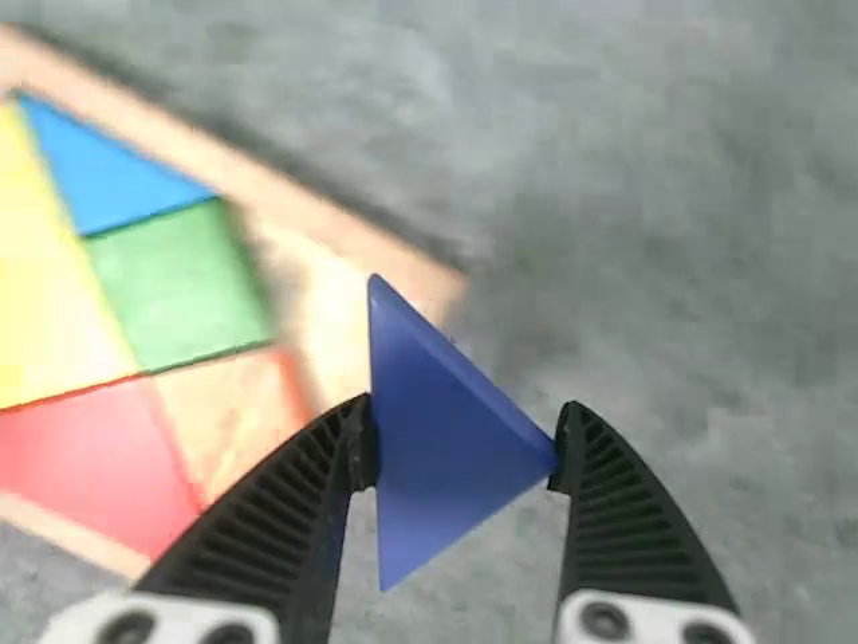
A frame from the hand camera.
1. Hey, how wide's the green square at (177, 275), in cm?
3.5 centimeters
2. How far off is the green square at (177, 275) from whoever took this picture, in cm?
14.7 centimeters
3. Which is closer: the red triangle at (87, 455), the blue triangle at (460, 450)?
The blue triangle
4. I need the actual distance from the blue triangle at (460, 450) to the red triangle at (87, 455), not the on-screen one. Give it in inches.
4.2 inches
